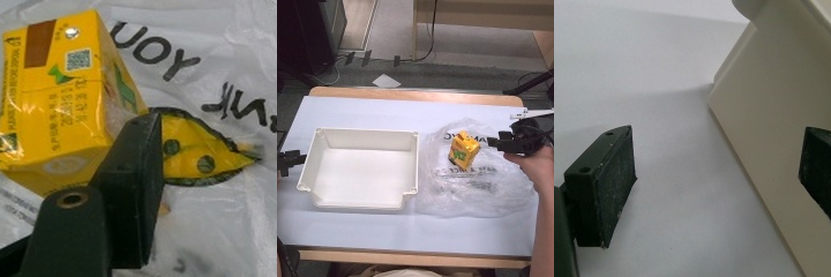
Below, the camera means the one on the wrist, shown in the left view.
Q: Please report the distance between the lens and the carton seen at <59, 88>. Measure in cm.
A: Approx. 13.5 centimeters
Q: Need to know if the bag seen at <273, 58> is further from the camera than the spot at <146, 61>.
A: No
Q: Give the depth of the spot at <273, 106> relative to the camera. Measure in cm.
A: Approx. 19.9 centimeters
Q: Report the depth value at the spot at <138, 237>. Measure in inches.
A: Approx. 3.0 inches
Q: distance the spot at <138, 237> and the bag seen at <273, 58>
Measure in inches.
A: Approx. 5.8 inches
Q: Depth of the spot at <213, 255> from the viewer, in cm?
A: Approx. 19.4 centimeters
